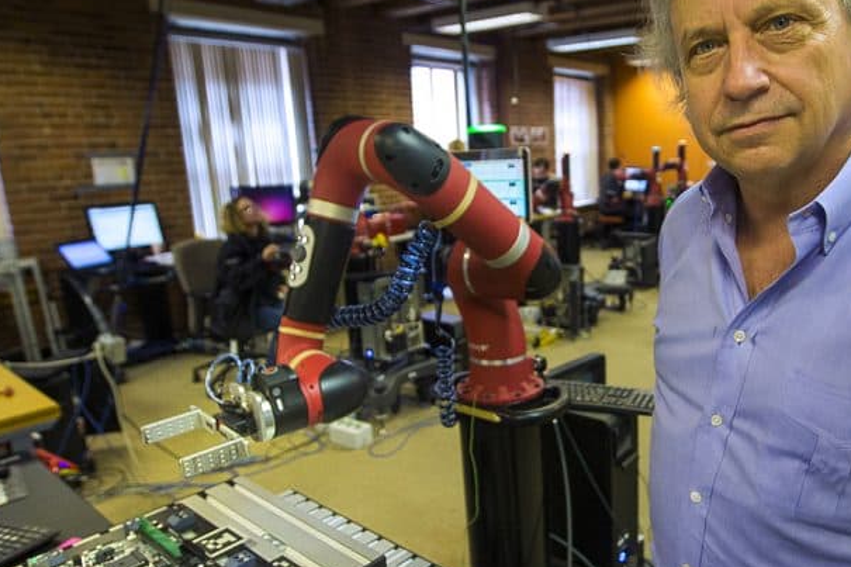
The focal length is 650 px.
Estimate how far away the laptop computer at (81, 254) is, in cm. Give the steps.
Opposite edges: (61, 259), (108, 252)
Real span: about 34.1 cm
Apparent span = sqrt((108 - 61)^2 + (259 - 252)^2) = 48 px
Distance from the camera = focal length * real span / apparent span = 650 * 34.1 / 48 = 461.8 cm
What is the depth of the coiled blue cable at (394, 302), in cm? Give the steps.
Opposite edges: (335, 311), (456, 420)
Real span: about 26.2 cm
Apparent span = sqrt((456 - 335)^2 + (420 - 311)^2) = 163 px
Distance from the camera = focal length * real span / apparent span = 650 * 26.2 / 163 = 104.5 cm
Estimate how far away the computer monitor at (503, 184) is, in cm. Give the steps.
Opposite edges: (521, 148), (522, 218)
Real span: about 25.6 cm
Apparent span = sqrt((522 - 521)^2 + (218 - 148)^2) = 70 px
Distance from the camera = focal length * real span / apparent span = 650 * 25.6 / 70 = 237.7 cm
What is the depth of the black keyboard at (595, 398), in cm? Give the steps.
Opposite edges: (549, 383), (653, 394)
Real span: about 29.4 cm
Apparent span = sqrt((653 - 549)^2 + (394 - 383)^2) = 105 px
Distance from the camera = focal length * real span / apparent span = 650 * 29.4 / 105 = 182.0 cm
